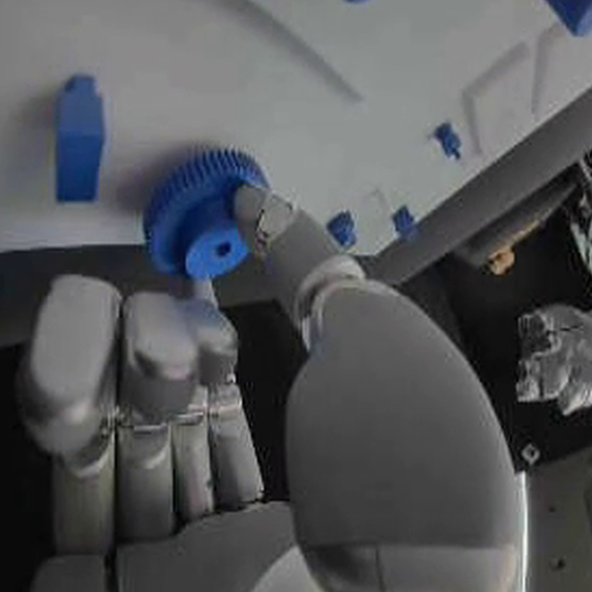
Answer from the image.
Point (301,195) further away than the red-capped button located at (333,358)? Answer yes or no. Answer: I can't answer that: there isn't a red-capped button in the photo.
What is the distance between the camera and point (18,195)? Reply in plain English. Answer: Close to 7.7 centimetres.
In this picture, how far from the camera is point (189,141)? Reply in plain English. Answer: Roughly 10.9 centimetres.
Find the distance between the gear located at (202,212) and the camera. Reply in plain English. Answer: The depth is 12.0 centimetres.
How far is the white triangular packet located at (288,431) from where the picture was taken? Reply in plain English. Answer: I don't see any white triangular packet in this image.
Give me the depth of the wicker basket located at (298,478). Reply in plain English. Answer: This photo doesn't show any wicker basket.
